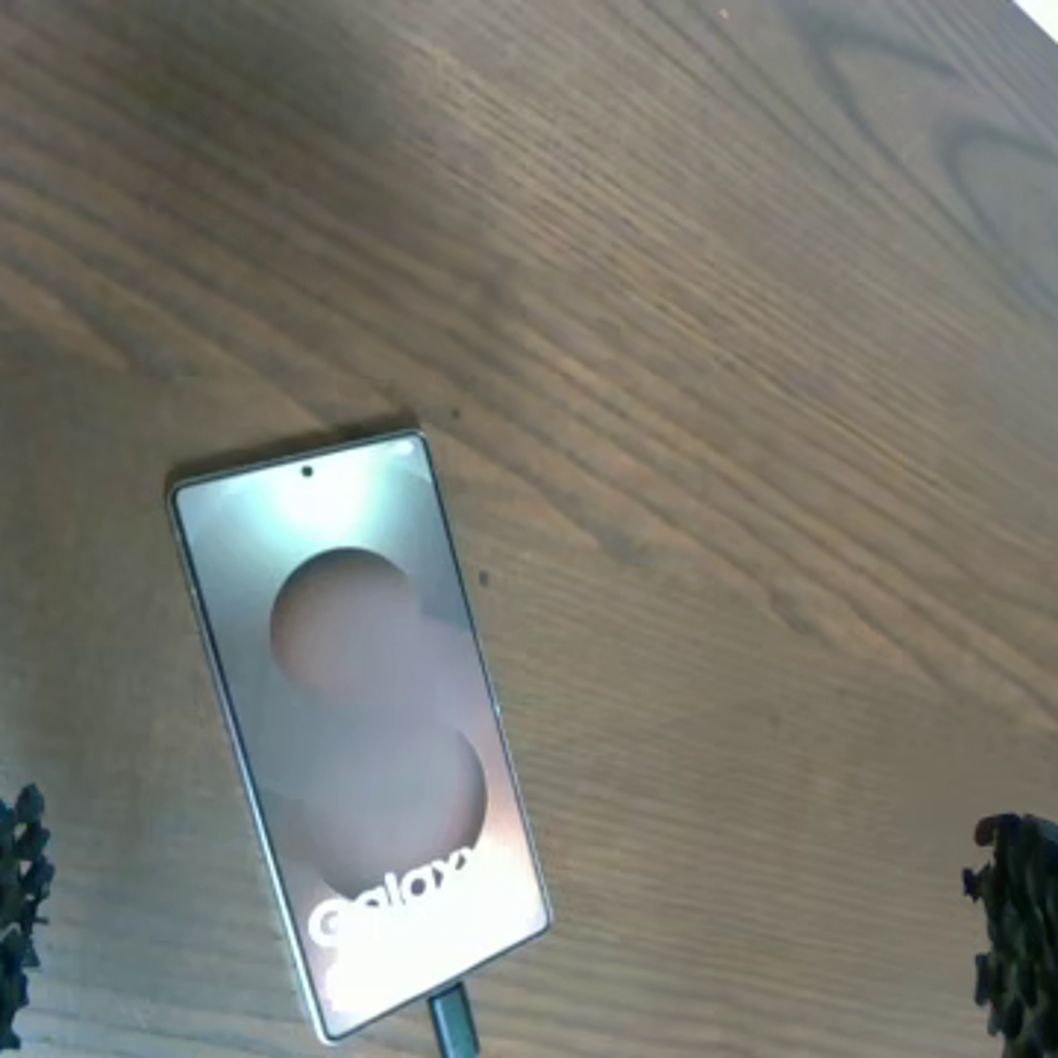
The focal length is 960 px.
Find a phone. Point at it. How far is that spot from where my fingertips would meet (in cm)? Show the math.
Where the fingertips would meet: pixel (523, 869), depth: about 9.5 cm
Phone: pixel (360, 703), depth: about 27.4 cm
Ahead = object depth - fingertip depth = 27.4 - 9.5 = 17.9 cm
Right of the fingertips: about -4.9 cm
Down from the fingertips: about 1.6 cm
Distance = sqrt(ahead^2 + right^2 + down^2) = sqrt(17.9^2 + (-4.9)^2 + 1.6^2) = 18.6 cm
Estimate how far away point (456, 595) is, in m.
0.290
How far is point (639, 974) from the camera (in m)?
0.327
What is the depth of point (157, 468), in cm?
26.0
